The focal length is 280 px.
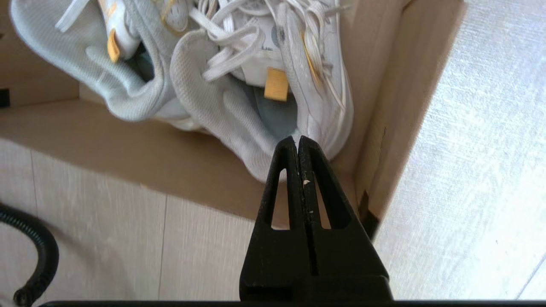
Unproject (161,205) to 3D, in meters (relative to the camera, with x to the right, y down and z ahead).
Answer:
(-0.150, 0.068, 0.365)

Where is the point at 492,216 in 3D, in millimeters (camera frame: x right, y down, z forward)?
(227, 64, 283)

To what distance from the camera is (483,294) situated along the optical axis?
31.2 centimetres

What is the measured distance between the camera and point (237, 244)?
1.183 ft

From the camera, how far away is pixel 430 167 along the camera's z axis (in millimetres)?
278

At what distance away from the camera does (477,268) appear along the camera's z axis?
30.6 centimetres

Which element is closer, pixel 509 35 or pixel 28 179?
pixel 509 35

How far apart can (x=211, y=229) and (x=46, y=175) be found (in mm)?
254

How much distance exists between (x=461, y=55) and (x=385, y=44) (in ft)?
0.22

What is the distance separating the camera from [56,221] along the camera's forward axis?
1.374ft

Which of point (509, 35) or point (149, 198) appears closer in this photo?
point (509, 35)

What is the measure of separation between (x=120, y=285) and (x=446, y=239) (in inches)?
18.78

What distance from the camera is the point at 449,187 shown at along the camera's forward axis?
0.28 meters

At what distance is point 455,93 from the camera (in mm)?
251

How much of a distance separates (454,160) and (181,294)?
407mm

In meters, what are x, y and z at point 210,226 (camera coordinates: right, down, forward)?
(-0.084, 0.093, 0.359)

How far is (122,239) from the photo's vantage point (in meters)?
0.40

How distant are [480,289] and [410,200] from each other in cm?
14.1

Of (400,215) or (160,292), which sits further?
(160,292)

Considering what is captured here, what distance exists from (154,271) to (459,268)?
407 mm

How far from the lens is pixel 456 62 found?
0.794 ft
